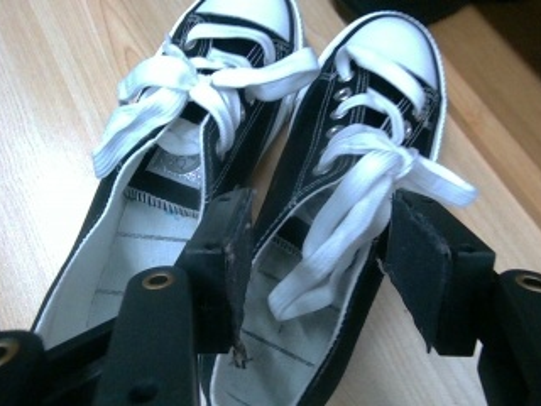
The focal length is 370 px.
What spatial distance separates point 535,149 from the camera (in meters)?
0.244

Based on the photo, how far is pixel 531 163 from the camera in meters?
0.235

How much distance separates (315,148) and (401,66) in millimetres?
77

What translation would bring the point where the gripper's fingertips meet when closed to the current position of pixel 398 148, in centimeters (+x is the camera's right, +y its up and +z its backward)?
(3.3, 2.6, -2.0)

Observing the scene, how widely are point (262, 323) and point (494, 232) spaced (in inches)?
6.16

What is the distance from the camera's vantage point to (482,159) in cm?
24.4

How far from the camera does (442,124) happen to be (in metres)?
0.215

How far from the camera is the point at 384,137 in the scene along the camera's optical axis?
0.448ft

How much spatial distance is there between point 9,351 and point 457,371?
0.214 meters

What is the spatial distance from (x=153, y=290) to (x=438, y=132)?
7.73 inches

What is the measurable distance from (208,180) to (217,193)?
1.2 cm

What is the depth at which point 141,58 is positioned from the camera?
0.853ft

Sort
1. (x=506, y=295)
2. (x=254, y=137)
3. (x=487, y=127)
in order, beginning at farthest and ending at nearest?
1. (x=487, y=127)
2. (x=254, y=137)
3. (x=506, y=295)

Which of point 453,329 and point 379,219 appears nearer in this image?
point 453,329

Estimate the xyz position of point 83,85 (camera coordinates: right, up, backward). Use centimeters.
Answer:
(-12.5, 7.9, -25.1)

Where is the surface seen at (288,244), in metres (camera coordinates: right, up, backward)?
(0.008, -0.019, -0.170)

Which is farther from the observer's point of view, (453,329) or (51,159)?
(51,159)

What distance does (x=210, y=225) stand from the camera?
0.084 meters

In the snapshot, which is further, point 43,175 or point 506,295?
point 43,175

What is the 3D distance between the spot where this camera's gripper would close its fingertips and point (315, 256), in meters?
0.033

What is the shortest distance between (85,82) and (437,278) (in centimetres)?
25.8

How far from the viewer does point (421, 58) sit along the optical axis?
0.212m

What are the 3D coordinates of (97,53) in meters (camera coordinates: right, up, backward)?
(-0.121, 0.105, -0.260)

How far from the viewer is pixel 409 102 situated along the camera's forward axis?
197mm

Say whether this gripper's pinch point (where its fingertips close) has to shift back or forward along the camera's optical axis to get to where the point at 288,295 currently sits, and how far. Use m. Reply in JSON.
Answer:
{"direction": "forward", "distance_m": 0.041}

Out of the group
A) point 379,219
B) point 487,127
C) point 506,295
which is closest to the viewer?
point 506,295

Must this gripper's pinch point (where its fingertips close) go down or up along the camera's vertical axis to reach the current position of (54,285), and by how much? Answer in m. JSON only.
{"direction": "down", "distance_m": 0.026}
